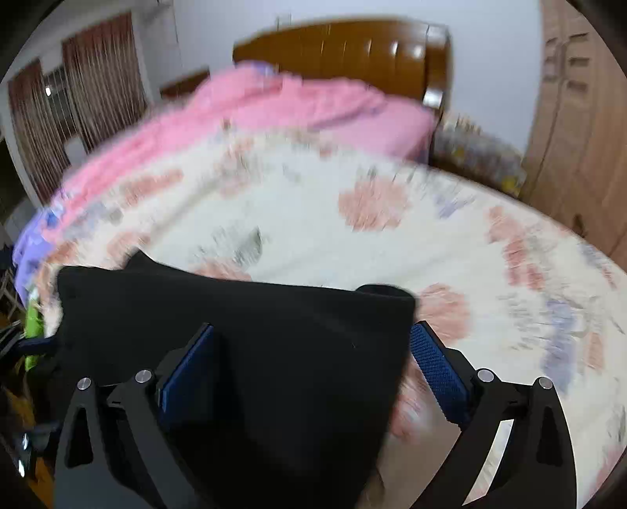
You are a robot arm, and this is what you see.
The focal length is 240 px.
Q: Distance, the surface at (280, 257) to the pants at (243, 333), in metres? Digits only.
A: 0.115
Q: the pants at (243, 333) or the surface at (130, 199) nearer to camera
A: pants at (243, 333)
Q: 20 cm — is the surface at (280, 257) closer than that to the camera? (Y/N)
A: N
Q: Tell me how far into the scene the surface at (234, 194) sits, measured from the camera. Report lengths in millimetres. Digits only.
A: 334
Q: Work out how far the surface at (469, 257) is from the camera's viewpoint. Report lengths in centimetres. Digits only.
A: 21.5
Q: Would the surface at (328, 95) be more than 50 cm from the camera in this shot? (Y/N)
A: Y
